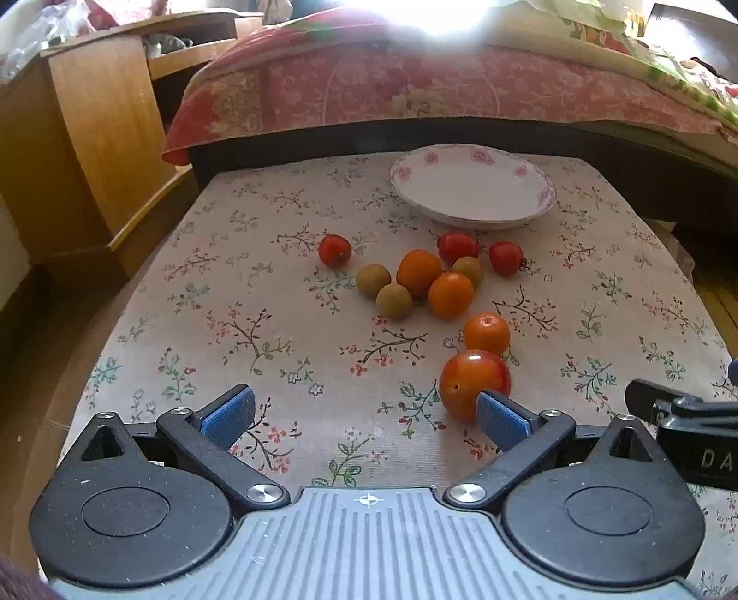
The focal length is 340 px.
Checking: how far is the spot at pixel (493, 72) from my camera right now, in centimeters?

Around 38.0 cm

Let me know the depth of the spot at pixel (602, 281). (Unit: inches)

Around 10.5 in

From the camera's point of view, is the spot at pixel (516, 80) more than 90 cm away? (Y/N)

N

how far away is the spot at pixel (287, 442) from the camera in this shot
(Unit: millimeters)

Around 196 mm

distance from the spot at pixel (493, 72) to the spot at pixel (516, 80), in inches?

Around 1.5 in

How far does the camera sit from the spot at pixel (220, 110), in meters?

Around 0.412 m

